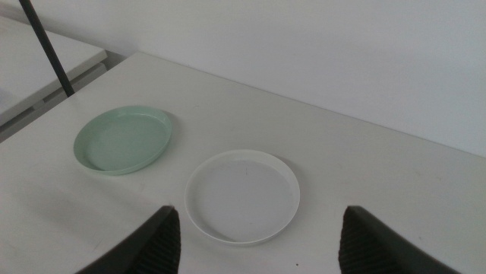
Distance from the claw tips to the white bowl located at (243, 195) is estimated at 45cm.
